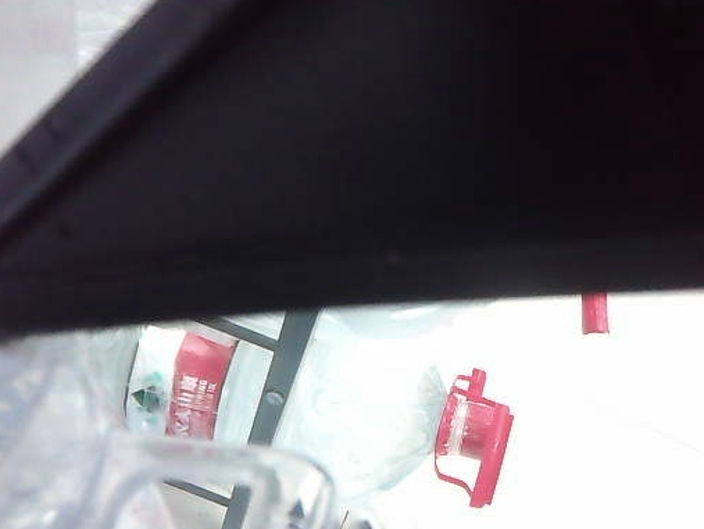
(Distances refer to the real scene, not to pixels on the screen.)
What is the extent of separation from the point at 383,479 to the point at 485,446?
0.109 meters

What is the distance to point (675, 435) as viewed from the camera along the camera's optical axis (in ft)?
3.536

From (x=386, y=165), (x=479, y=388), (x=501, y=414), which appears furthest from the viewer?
(x=479, y=388)

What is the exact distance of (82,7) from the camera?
0.355 m

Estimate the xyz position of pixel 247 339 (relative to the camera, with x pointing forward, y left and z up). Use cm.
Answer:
(49.3, 8.0, -5.8)

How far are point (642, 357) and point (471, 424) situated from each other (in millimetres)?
690

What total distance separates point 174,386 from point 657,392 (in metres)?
0.900

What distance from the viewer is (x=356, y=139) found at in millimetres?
62

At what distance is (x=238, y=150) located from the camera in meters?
0.063

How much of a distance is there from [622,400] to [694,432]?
143mm

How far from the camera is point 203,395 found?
25.44 inches

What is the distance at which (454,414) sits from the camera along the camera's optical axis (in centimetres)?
68.0

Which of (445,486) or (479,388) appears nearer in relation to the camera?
(479,388)

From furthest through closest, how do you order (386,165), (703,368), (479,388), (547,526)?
1. (703,368)
2. (547,526)
3. (479,388)
4. (386,165)

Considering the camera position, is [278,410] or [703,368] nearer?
[278,410]

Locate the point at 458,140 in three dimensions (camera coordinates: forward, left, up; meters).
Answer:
(0.061, -0.010, 0.012)

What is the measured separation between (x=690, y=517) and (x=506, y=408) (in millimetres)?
583

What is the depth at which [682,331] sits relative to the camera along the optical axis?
50.36 inches

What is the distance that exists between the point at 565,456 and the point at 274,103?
3.428 feet

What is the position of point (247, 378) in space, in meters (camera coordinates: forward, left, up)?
(0.633, 0.103, -0.114)

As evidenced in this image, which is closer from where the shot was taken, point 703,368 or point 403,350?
point 403,350

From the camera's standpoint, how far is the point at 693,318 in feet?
4.329

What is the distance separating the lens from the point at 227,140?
2.47 inches
